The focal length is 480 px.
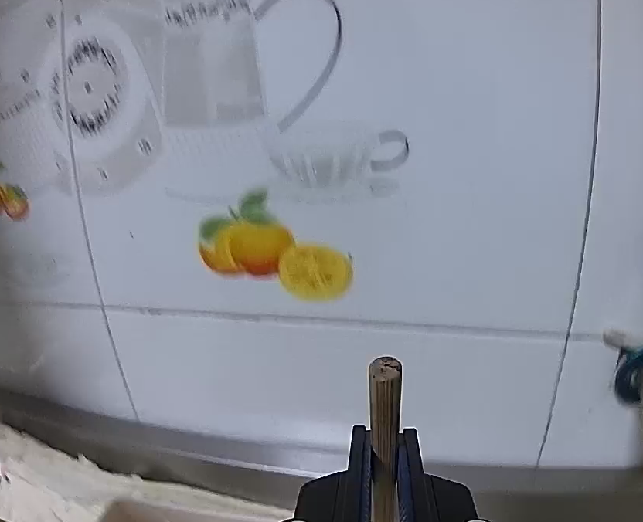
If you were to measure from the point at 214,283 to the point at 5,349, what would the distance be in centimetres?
28.2

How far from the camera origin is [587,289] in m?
0.243

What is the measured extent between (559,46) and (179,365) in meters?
0.326

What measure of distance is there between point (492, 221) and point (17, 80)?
0.351 metres

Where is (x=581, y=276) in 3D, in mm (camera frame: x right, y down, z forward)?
(147, 6, 241)

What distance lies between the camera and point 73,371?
382 mm

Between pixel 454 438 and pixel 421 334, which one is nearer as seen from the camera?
pixel 421 334

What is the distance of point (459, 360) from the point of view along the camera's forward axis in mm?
281

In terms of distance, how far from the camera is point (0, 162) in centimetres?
32.2

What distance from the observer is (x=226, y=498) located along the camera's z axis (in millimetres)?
339

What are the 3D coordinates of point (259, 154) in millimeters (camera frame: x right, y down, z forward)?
(-36, -62, 268)

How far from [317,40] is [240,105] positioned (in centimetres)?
5.7

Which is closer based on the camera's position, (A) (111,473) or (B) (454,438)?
(B) (454,438)

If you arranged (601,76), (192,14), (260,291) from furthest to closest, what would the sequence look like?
(260,291)
(192,14)
(601,76)

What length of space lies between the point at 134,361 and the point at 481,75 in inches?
12.46

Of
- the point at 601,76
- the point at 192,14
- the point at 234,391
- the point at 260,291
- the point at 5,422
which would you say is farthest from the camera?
the point at 5,422

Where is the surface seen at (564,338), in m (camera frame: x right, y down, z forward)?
(0.146, 0.044, 0.257)

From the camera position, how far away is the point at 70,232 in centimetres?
32.5

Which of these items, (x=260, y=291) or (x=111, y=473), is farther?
(x=111, y=473)

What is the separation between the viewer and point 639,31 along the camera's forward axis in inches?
7.32

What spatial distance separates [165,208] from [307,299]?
0.110 metres

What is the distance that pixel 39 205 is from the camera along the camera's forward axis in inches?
12.77

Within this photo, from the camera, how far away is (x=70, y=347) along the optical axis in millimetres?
372
